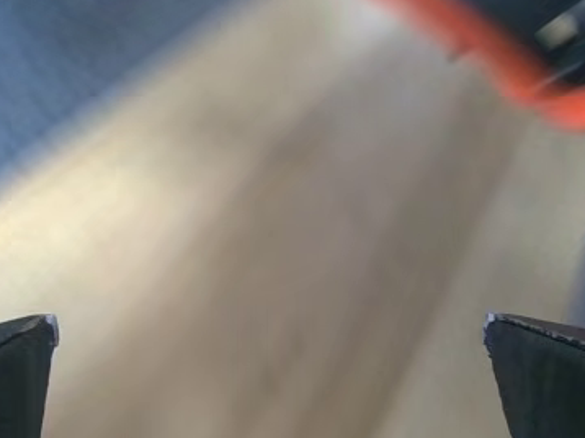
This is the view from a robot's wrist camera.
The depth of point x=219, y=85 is 44 cm.
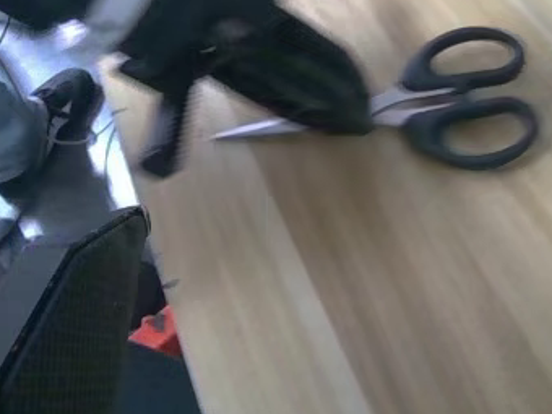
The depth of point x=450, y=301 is 23 cm.
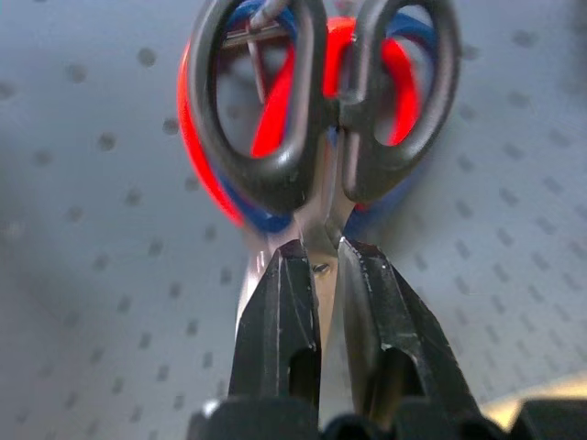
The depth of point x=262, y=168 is 9 cm.
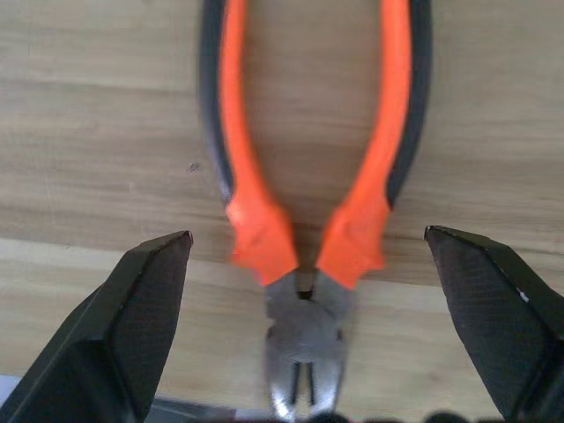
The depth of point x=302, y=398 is 11 cm.
